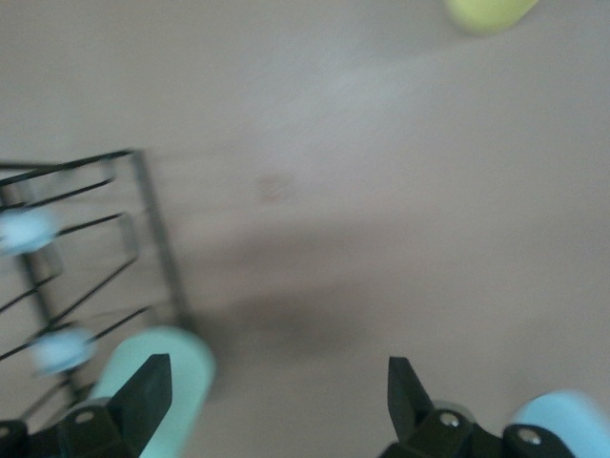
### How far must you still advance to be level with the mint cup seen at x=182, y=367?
About 4.5 in

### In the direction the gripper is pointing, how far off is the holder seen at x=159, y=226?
About 7.0 in

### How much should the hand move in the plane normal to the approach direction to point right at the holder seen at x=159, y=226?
4.8 in left, 1.7 in up

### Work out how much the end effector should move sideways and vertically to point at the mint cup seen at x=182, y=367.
3.3 in left, 2.4 in down

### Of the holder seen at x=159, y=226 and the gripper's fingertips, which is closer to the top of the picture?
The holder seen at x=159, y=226

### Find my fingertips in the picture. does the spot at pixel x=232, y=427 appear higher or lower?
Lower

